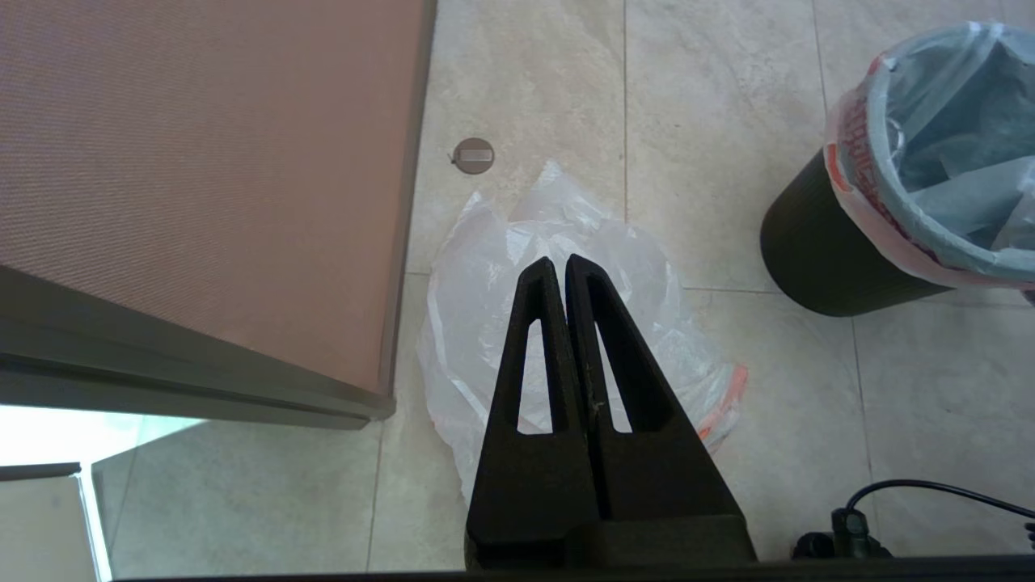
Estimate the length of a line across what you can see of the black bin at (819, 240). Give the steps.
Real size ≈ 18.8 cm
Endpoints: (778, 196), (882, 308)
Size in the image = √((882 - 778)² + (308 - 196)²) = 153 px
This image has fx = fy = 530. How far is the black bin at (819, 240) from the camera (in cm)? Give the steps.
Distance = focal length × real size / size in the image = 530 × 18.8 / 153 = 65.1 cm
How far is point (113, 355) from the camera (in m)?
0.20
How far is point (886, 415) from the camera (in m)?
0.69
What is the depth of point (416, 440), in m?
0.66
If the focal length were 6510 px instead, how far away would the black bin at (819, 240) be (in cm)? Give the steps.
Distance = focal length × real size / size in the image = 6510 × 18.8 / 153 = 799.9 cm
